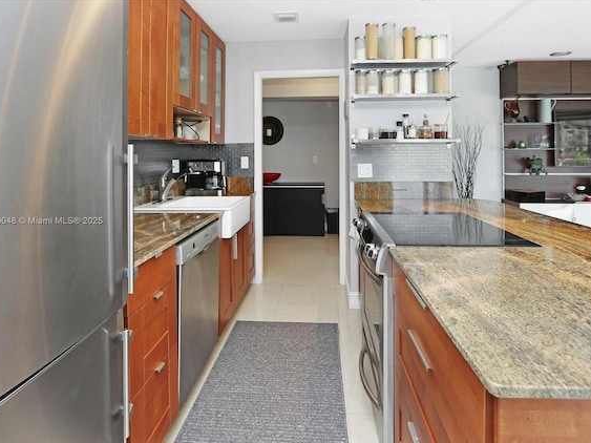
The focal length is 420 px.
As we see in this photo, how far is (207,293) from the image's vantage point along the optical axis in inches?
86.7

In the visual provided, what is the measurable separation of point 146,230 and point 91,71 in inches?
42.6

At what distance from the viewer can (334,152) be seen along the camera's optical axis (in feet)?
24.0

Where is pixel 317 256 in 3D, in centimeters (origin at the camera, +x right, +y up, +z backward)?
(28, -44, -523)

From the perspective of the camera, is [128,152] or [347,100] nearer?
[128,152]

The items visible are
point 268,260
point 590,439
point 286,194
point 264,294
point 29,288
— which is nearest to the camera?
point 590,439

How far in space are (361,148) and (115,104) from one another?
2.46 m

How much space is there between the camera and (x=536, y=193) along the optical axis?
4275 millimetres

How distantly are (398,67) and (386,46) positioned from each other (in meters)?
0.17

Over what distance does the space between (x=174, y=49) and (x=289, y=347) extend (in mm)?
1976

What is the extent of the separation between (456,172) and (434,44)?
199 centimetres

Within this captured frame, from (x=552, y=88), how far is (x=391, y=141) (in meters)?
2.46

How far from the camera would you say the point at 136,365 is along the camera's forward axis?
1380 mm

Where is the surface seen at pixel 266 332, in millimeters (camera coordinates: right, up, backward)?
(-198, -751, -2843)

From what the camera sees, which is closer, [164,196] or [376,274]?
[376,274]

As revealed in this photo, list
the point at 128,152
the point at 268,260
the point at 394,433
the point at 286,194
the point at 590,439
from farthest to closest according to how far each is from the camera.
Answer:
the point at 286,194 → the point at 268,260 → the point at 394,433 → the point at 128,152 → the point at 590,439

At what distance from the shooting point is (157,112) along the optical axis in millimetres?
2385

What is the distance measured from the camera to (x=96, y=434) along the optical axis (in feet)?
3.43

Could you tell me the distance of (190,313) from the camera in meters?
1.93

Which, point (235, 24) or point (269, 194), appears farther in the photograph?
point (269, 194)

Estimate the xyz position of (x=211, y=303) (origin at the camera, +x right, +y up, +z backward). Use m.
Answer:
(-0.46, -0.45, -2.31)

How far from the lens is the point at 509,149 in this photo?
4583 mm

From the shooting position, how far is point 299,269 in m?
4.57
